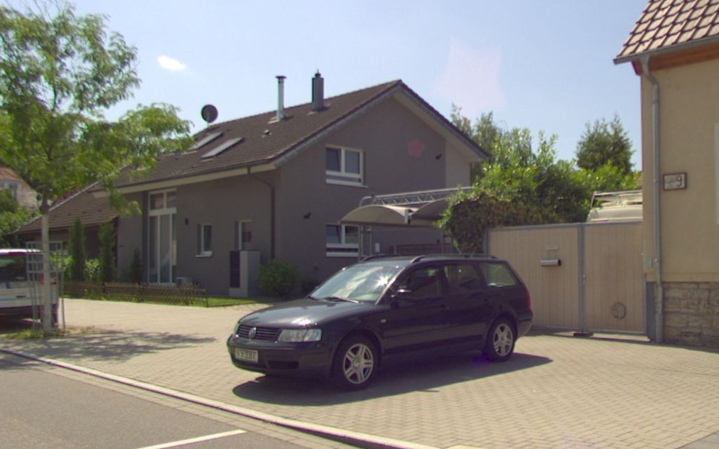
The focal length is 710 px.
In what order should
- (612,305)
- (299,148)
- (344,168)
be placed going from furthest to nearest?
(344,168)
(299,148)
(612,305)

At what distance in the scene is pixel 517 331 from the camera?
9.92 m

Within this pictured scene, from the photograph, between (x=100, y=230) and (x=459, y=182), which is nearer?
(x=459, y=182)

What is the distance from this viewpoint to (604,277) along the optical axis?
12.3m

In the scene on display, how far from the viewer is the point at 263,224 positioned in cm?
2571

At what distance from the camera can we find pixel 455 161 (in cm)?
3187

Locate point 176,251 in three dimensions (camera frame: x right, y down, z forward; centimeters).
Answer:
(-737, 109, 3002)

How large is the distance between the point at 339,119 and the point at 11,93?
15204 mm

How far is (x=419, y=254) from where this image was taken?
29.8m

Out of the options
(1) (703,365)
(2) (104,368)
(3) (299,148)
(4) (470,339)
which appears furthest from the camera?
(3) (299,148)

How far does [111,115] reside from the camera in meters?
15.0

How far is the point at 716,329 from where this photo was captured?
10.8 meters

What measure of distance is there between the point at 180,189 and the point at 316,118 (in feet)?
19.9

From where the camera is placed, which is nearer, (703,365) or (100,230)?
(703,365)

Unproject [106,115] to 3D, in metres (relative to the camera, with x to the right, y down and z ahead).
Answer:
(-5.07, -2.15, 15.20)

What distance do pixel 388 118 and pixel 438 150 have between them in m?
3.22

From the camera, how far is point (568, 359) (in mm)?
11201

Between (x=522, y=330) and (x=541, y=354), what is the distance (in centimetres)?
219

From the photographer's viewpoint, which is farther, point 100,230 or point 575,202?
point 100,230

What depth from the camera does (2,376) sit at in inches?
425

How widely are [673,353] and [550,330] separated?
2252mm

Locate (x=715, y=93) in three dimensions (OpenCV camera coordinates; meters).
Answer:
(5.72, -2.06, 10.89)

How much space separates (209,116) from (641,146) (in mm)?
28756
